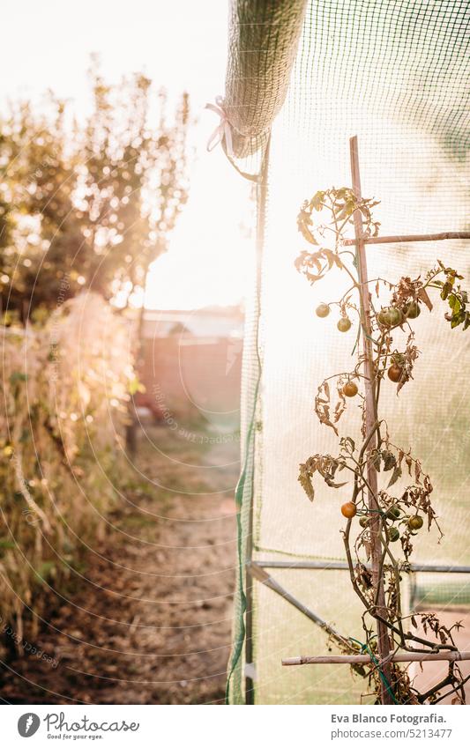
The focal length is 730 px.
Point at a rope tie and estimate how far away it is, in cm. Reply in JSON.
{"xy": [377, 665], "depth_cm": 143.1}
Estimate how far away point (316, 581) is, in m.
1.87
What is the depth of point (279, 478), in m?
1.84
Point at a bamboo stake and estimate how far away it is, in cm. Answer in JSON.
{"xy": [371, 426], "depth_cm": 140.6}
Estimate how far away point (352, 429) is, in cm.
170.3
